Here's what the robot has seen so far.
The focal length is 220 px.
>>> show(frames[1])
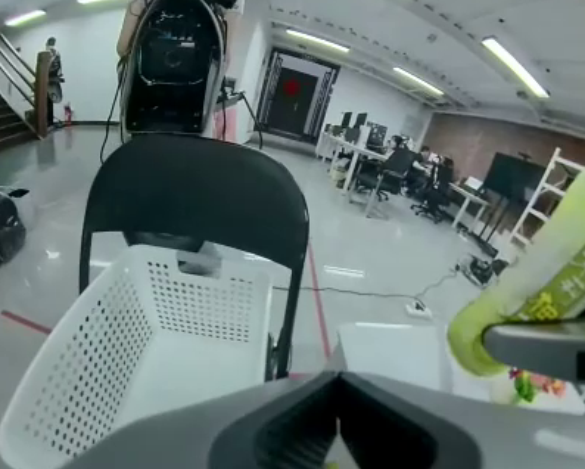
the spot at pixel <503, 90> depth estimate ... 2644 mm
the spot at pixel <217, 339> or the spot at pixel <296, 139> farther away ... the spot at pixel <296, 139>
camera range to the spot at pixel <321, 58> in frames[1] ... 4728 mm
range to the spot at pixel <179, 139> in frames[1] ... 386 mm
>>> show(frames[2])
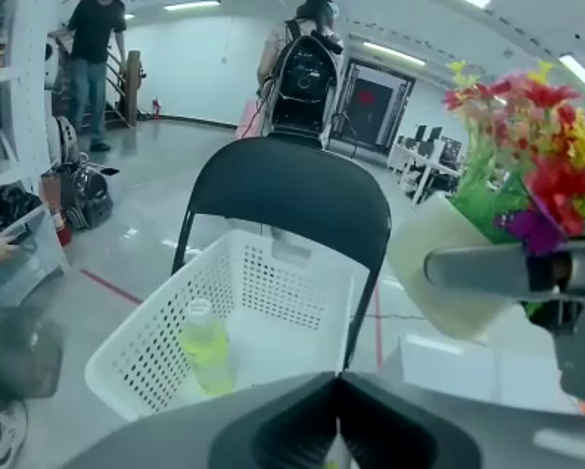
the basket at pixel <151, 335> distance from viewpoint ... 266 mm
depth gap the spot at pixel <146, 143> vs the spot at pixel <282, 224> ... 2660 mm
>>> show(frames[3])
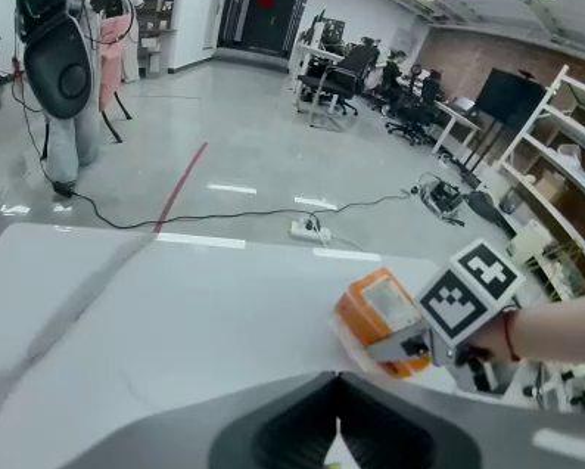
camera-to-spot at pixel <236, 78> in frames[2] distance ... 3718 mm
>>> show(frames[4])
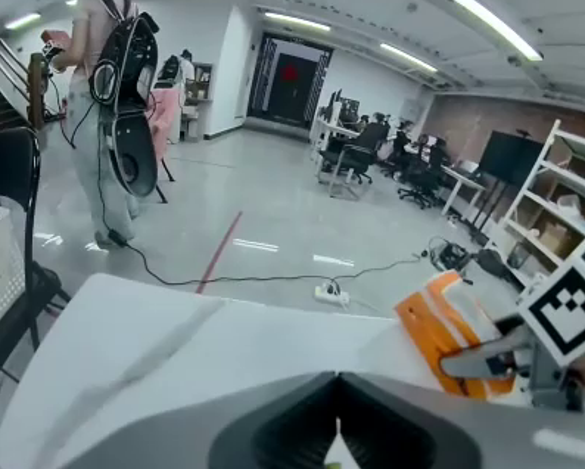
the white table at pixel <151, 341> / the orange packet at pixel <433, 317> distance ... 504 mm
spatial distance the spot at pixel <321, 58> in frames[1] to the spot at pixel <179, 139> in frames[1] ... 6041 mm
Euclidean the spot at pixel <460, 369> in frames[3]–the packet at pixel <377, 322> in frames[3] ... 119 mm
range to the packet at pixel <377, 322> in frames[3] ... 263 mm
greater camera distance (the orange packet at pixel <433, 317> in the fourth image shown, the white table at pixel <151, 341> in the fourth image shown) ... the white table
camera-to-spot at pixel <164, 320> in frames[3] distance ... 276 mm
